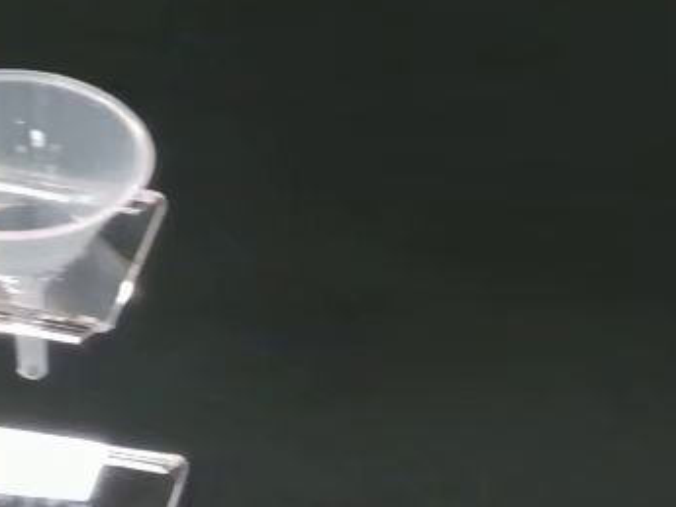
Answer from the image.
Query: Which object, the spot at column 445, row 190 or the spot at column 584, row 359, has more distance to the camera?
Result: the spot at column 445, row 190
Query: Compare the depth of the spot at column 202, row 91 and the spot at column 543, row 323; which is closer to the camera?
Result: the spot at column 543, row 323
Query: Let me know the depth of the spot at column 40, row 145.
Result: around 0.444m
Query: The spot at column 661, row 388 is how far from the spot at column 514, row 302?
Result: around 0.097m
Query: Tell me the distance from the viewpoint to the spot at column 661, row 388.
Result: around 0.640m
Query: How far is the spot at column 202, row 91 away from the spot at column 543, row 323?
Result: around 0.301m
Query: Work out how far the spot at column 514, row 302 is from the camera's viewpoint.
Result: around 0.685m
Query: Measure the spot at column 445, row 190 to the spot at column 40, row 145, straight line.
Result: around 0.363m
